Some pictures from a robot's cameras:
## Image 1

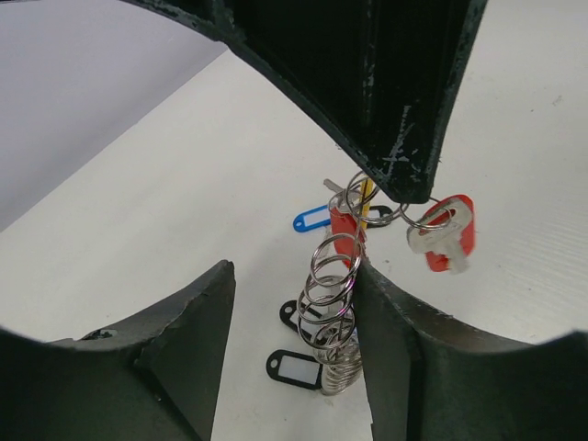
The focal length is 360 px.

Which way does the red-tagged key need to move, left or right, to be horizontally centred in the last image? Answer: left
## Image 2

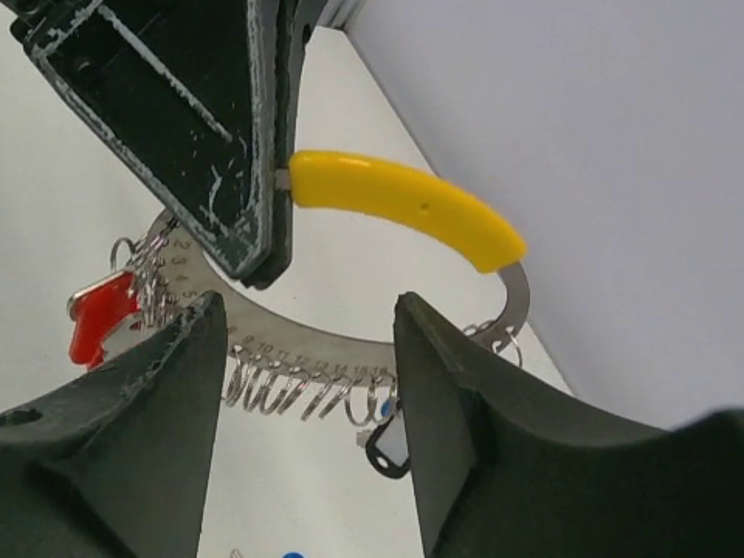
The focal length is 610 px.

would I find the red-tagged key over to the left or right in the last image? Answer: left
